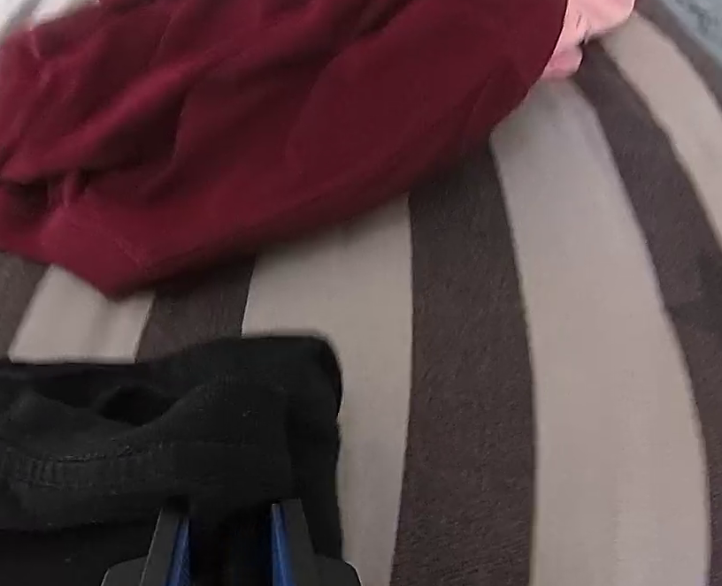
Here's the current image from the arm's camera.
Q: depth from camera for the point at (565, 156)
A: Its depth is about 9.2 inches.
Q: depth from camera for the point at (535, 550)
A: Its depth is about 5.6 inches.
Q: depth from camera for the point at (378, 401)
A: Its depth is about 6.8 inches.
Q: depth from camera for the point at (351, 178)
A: Its depth is about 8.2 inches.
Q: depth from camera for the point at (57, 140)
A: Its depth is about 9.6 inches.
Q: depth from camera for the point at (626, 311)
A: Its depth is about 7.3 inches.
